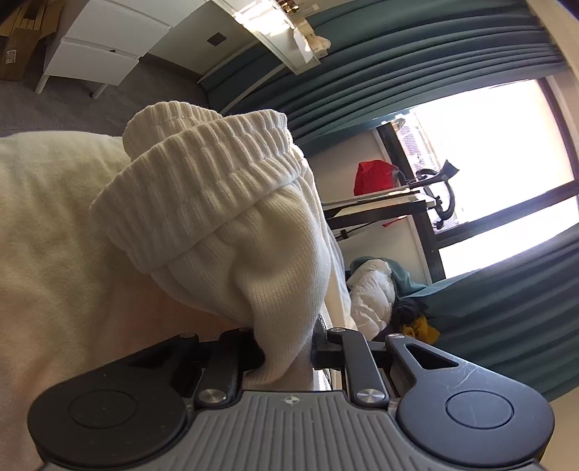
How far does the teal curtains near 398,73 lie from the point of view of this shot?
Depth: 1192 mm.
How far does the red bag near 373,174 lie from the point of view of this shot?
Depth: 1265 mm.
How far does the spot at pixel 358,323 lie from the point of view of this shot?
Depth: 1015 mm.
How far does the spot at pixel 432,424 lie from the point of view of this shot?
Depth: 46 mm.
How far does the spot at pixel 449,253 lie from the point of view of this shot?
Depth: 1542 mm.
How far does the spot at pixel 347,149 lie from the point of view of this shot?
Depth: 1495 mm.
